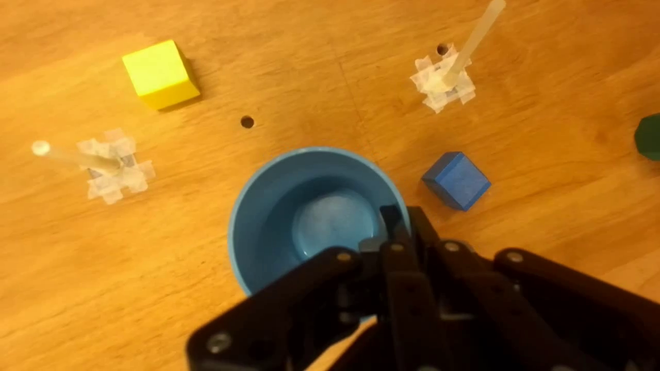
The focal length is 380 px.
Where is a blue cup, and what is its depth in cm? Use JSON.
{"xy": [312, 196], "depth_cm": 21.4}
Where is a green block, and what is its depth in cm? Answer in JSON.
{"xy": [645, 132], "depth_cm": 30.6}
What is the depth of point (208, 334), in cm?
8.7
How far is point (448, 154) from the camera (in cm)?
28.7
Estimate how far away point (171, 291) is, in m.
0.278
